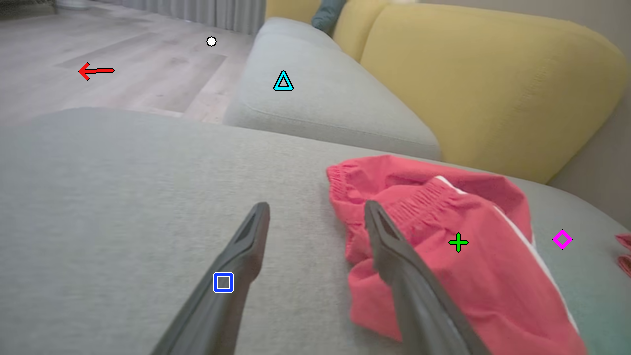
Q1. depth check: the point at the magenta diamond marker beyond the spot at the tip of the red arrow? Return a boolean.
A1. False

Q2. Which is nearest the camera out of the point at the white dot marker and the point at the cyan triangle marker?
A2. The point at the cyan triangle marker.

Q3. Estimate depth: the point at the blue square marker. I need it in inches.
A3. 3 in.

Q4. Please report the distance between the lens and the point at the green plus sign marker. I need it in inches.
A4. 5 in.

